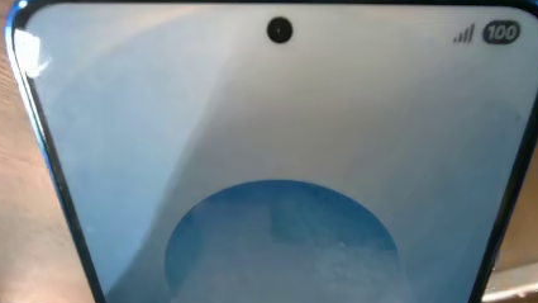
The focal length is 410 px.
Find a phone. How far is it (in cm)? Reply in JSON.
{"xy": [287, 129], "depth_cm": 6.3}
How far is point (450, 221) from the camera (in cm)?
7.0
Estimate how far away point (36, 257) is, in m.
0.268
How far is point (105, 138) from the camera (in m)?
0.064
